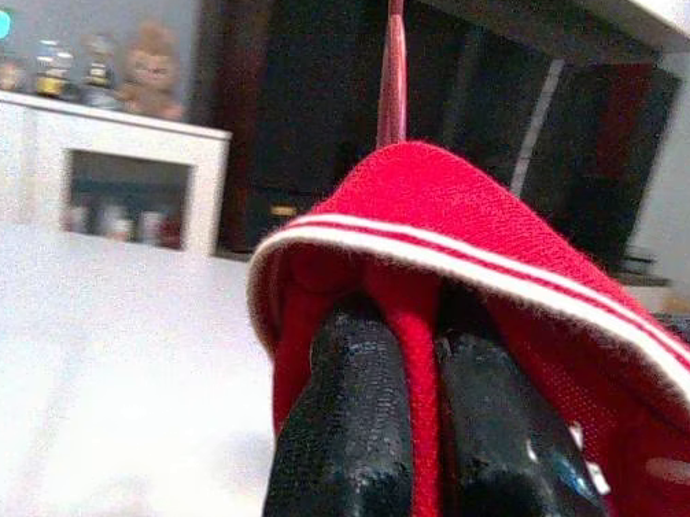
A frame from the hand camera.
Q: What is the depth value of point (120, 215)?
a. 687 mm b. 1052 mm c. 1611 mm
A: b.
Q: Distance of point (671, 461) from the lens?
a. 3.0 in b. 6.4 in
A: a.
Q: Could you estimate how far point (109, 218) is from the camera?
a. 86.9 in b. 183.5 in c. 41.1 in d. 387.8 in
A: c.
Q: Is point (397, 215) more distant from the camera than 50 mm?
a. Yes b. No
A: a.
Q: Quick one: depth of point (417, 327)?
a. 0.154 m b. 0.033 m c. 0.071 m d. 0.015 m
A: c.
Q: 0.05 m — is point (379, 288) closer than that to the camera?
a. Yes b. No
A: b.
